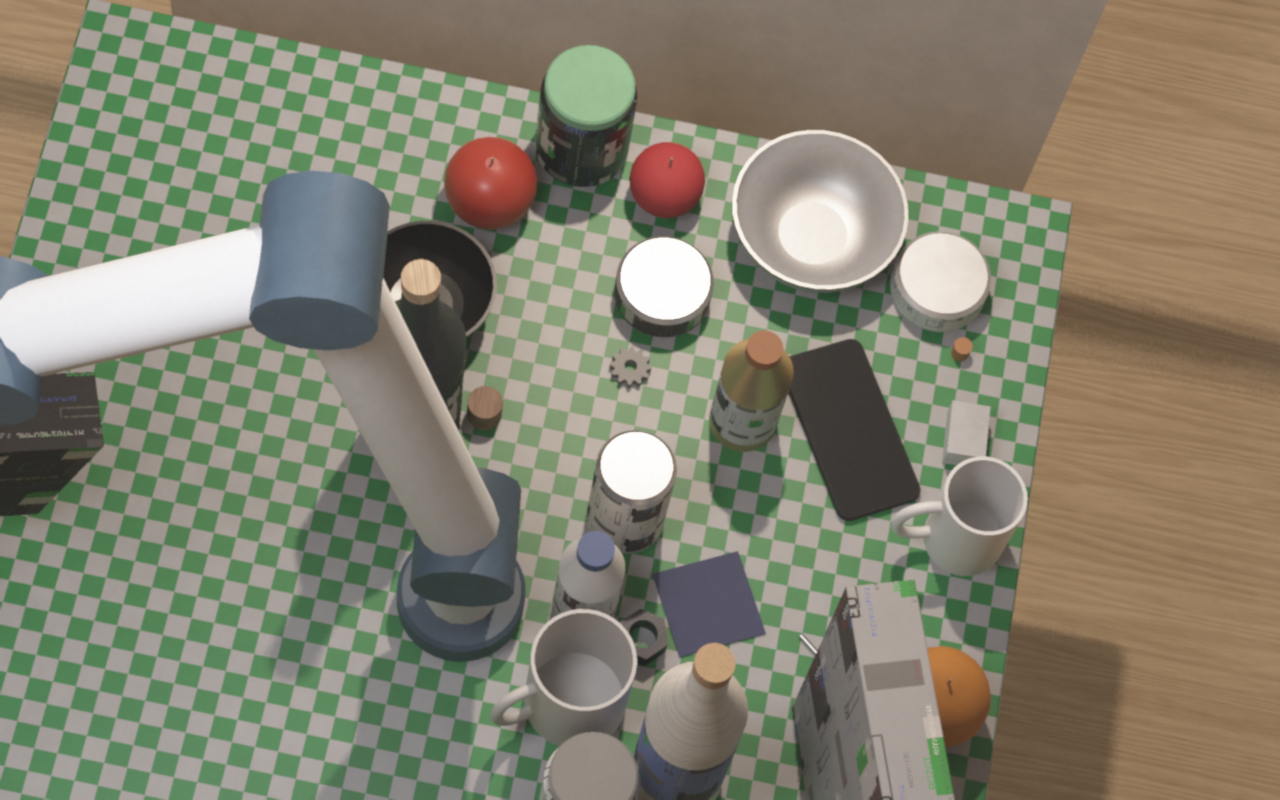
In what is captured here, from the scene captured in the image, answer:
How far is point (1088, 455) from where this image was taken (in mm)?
3338

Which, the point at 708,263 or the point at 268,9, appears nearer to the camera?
the point at 708,263

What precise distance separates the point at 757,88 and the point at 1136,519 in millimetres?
667

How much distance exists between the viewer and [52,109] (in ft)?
11.147

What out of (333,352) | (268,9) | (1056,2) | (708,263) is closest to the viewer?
(333,352)

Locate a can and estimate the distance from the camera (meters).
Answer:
[940,281], 2.601 meters

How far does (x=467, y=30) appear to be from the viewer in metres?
3.087

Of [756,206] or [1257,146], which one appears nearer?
[756,206]

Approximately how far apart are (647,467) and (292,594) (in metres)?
0.320

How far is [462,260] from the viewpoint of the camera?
8.493ft

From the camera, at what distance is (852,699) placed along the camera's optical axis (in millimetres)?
2209

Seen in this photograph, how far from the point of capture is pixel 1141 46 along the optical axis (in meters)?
3.552

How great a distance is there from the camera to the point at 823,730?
7.672 ft

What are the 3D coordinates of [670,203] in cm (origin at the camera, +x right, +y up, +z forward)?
(2.7, 17.1, 259.7)

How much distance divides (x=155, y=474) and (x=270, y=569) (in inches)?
5.09

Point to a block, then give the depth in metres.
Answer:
(965,432), 2.558 metres

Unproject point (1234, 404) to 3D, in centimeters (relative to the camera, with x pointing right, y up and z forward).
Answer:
(67.4, -0.5, 337.8)

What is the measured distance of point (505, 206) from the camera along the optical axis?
2569 mm

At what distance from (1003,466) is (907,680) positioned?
35.0 cm
